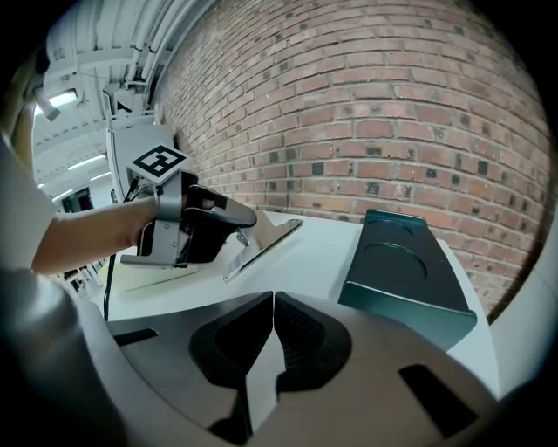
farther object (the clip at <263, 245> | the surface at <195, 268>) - The surface at <195, 268>.
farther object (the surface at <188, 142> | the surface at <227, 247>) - The surface at <188, 142>.
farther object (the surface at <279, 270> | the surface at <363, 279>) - The surface at <279, 270>.
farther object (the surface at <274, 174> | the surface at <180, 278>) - The surface at <274, 174>.
